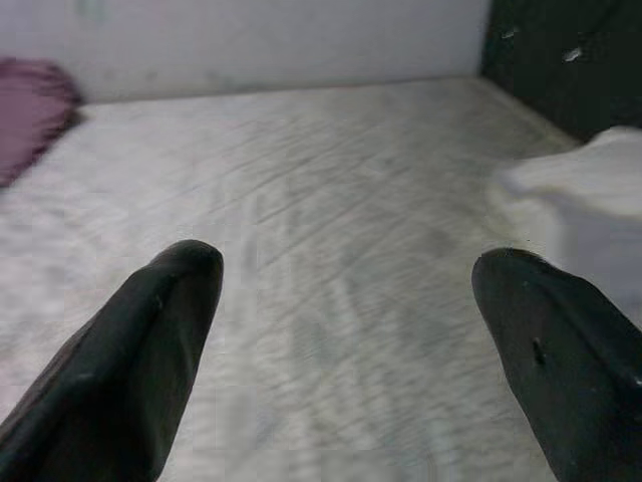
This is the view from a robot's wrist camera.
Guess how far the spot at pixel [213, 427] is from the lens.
around 0.424m

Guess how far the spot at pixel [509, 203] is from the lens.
around 0.631m

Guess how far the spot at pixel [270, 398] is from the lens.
around 0.448m

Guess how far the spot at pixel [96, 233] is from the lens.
around 0.708m

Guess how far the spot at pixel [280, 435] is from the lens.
around 0.416m

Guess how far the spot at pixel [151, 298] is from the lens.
around 0.071m

